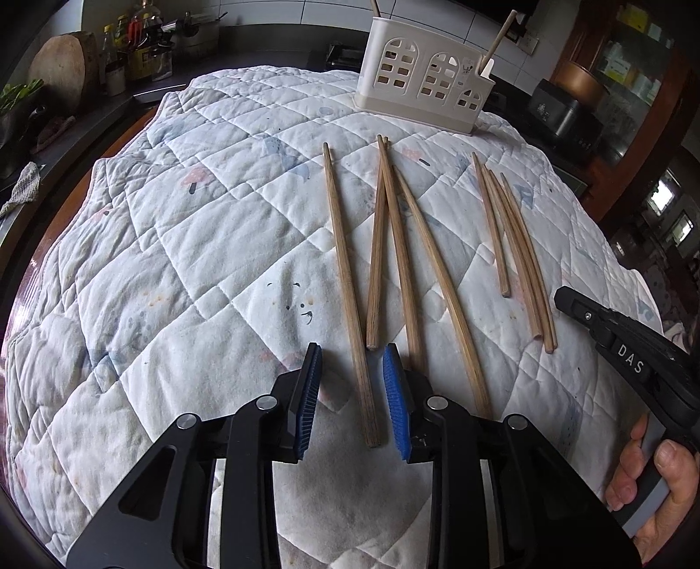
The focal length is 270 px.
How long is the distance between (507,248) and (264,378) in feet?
0.694

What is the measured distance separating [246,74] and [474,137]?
0.435m

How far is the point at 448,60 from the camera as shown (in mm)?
248

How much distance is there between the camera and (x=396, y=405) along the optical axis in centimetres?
8.3

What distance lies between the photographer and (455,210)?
0.218 meters

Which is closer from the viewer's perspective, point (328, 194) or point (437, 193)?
point (328, 194)

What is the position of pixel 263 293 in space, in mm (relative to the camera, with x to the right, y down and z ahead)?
(-48, 5, 138)

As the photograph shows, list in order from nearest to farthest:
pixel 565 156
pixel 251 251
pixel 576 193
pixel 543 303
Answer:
pixel 251 251 < pixel 543 303 < pixel 565 156 < pixel 576 193

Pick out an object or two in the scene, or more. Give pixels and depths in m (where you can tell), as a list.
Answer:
- cabinets (635, 110)
- quilted cloth (184, 244): 0.146 m

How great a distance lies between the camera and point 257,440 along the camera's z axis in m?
0.060

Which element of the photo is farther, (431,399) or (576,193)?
(576,193)

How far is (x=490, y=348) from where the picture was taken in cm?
14.6

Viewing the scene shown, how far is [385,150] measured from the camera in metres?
0.247

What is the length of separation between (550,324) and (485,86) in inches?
13.66

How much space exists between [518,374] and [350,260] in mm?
129

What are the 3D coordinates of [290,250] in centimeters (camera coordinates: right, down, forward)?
(-3.8, -2.0, 15.8)

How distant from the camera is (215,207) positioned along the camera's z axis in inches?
6.58

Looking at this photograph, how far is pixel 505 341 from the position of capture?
0.151m
